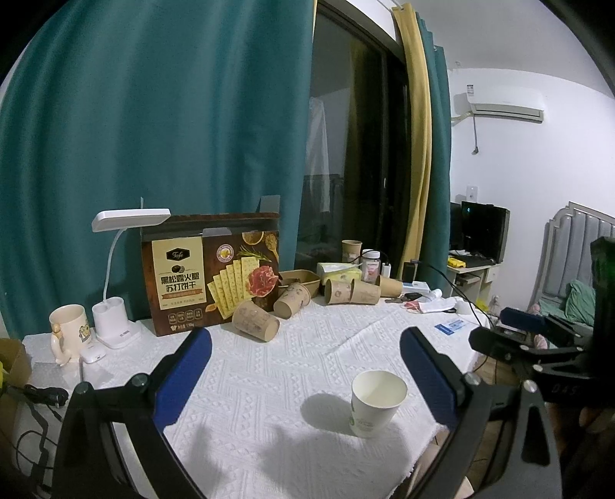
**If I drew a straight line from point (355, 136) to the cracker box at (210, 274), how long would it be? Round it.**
131 cm

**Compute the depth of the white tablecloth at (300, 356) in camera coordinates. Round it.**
44 cm

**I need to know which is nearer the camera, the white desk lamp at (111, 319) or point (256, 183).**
The white desk lamp at (111, 319)

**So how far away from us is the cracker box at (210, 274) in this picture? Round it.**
49 cm

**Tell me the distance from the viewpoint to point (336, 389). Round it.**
35 cm

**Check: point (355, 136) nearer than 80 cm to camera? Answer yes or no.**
No

